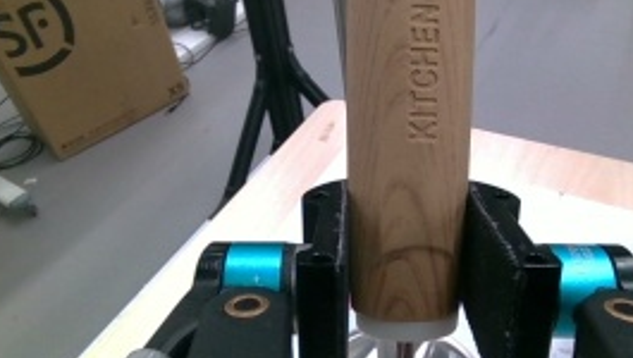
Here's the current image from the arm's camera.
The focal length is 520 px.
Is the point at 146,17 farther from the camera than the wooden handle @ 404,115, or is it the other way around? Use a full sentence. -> Between the point at 146,17 and the wooden handle @ 404,115, the object deeper in the scene is the point at 146,17.
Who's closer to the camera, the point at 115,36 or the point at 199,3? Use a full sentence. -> Of the two, the point at 115,36 and the point at 199,3, the one nearest the camera is the point at 115,36.
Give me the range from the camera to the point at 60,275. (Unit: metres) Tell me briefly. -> The depth of the point at 60,275 is 1.37 m.
